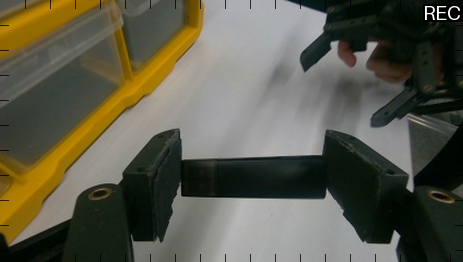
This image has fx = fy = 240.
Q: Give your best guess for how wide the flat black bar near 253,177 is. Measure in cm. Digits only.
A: 1.5
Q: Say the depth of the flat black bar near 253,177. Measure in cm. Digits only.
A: 8.4
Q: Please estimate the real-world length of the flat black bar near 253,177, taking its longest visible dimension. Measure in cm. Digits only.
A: 5.3
